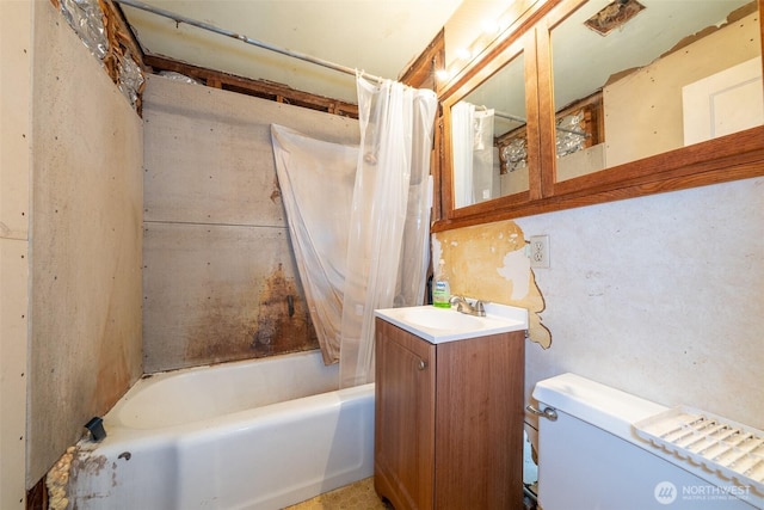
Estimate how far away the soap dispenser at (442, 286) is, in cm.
138.3
